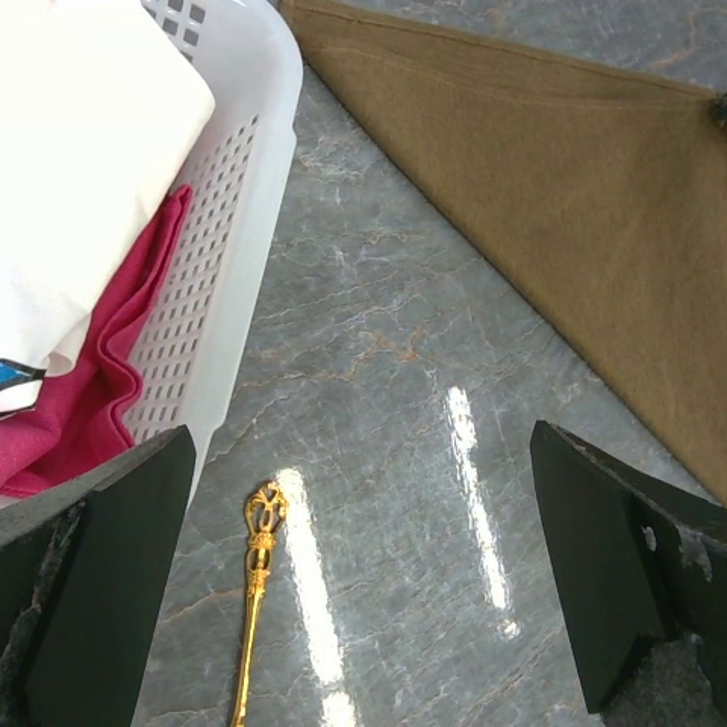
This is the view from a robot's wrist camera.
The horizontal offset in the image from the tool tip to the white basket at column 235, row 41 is 6 cm to the left.
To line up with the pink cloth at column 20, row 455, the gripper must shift left.
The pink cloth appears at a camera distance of 23 cm.
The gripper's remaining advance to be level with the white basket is 22 cm.
